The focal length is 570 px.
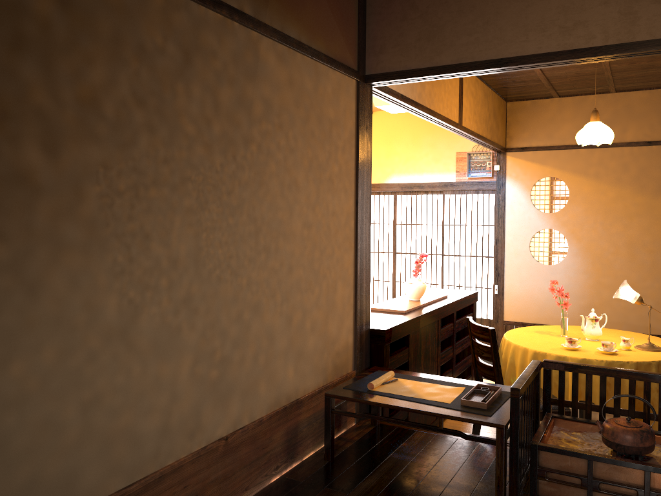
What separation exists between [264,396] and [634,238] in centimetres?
510

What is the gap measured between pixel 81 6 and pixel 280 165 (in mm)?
1131

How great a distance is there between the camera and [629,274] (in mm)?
6181

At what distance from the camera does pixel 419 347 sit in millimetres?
4053

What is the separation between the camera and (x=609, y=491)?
220 centimetres

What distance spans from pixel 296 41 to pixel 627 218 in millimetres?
4893

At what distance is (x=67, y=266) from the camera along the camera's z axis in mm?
1678

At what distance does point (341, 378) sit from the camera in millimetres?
3190

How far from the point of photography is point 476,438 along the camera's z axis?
8.17 feet

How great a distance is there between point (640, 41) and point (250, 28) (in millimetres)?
1812

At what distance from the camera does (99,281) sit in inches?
70.1

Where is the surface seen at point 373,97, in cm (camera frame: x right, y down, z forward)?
(42, -130, 557)

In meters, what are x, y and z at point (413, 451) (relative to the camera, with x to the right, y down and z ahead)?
(0.43, 1.14, 2.96)

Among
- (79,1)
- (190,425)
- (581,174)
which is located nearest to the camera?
(79,1)

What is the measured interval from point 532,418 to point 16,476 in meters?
2.20

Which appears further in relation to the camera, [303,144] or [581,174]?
[581,174]

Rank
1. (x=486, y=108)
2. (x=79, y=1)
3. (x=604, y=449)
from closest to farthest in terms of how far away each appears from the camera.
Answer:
(x=79, y=1) → (x=604, y=449) → (x=486, y=108)

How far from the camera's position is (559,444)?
7.97 ft

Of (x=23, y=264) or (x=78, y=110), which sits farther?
(x=78, y=110)

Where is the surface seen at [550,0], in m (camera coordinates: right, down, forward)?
(1.11, -1.16, 2.88)

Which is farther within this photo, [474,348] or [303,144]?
[474,348]

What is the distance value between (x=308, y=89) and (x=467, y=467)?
2009 mm

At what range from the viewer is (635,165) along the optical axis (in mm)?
6135
